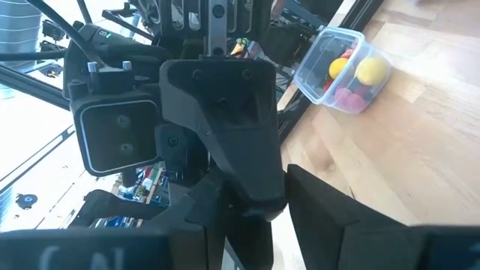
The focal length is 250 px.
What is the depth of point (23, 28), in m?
1.80
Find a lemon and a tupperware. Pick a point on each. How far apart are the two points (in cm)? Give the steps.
Lemon: pixel (372, 67), depth ≈ 36.2 cm
Tupperware: pixel (357, 85), depth ≈ 37.1 cm
Gap in the image plane ≈ 3.0 cm
Depth gap = 37.1 - 36.2 = 0.9 cm
Total distance = √(gap in the image plane² + depth gap²) = √(3.0² + 0.9²) = 3.1 cm
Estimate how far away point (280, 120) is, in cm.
62.1
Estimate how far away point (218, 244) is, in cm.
6.5
